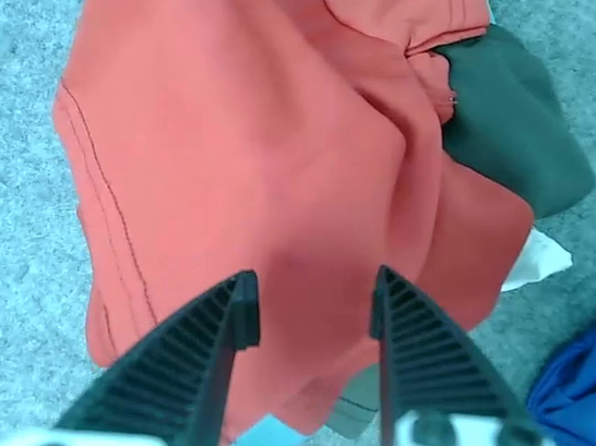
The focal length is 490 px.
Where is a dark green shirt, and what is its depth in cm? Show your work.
Pixel: (509, 116)
Edges: (465, 41), (544, 217)
Span in the image = √((544 − 465)² + (217 − 41)²) = 193 px
Real span ≈ 7.9 cm
Distance from the camera = focal length × real span ÷ span in the image = 490 × 7.9 ÷ 193 = 20.1 cm
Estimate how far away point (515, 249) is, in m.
0.177
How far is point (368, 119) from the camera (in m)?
0.149
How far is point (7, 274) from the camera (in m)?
0.270
